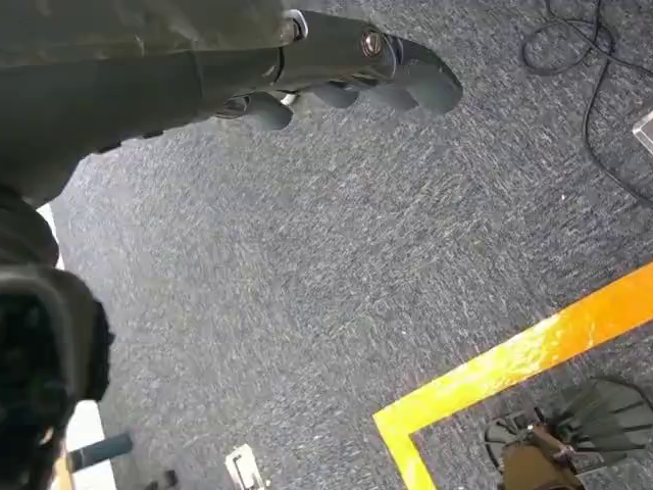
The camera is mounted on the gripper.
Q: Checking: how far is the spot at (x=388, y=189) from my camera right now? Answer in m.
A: 0.81 meters
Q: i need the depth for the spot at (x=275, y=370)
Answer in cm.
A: 105 centimeters
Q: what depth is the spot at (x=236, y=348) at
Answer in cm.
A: 116 centimeters
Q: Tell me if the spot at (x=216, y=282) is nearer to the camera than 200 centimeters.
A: yes
